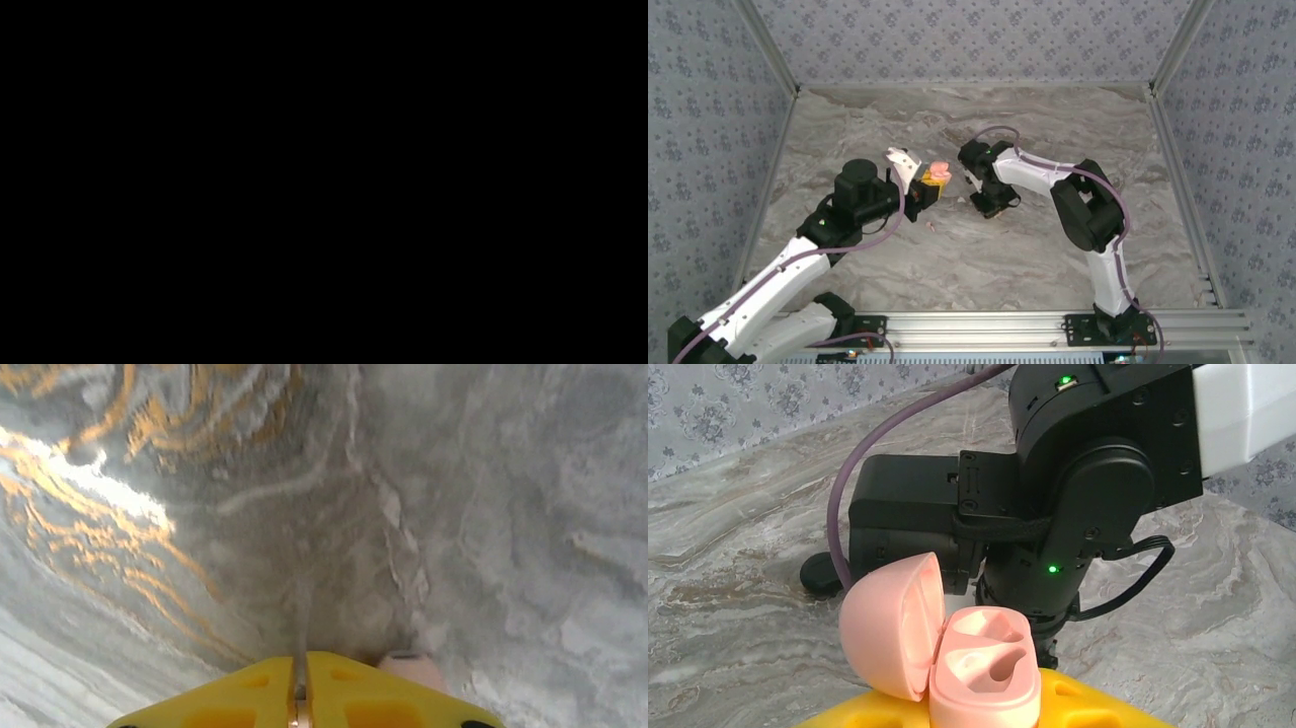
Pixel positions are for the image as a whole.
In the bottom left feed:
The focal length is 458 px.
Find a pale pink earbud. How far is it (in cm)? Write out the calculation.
Location: (416, 666)
Opposite edges: (387, 657), (443, 677)
Span in pixels = sqrt((443 - 387)^2 + (677 - 657)^2) = 59 px
True span: about 1.3 cm
Distance = focal length * true span / span in pixels = 458 * 1.3 / 59 = 10.1 cm
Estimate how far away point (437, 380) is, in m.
0.070
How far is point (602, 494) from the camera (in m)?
0.078
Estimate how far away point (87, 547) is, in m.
0.083
